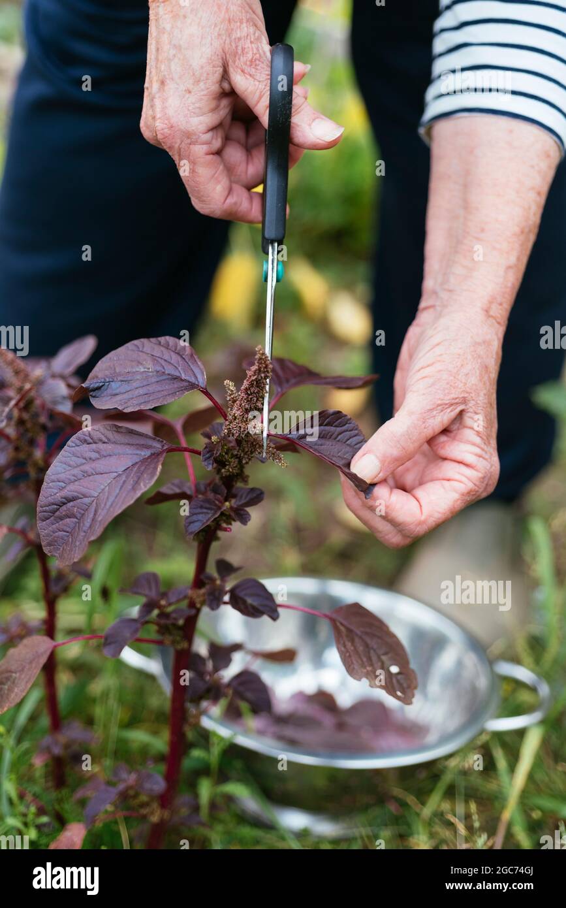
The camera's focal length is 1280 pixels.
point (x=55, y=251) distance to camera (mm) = 894
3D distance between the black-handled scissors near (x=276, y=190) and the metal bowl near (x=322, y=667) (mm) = 389
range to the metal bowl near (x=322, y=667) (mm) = 885
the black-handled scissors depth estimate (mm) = 609
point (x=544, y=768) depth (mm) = 848
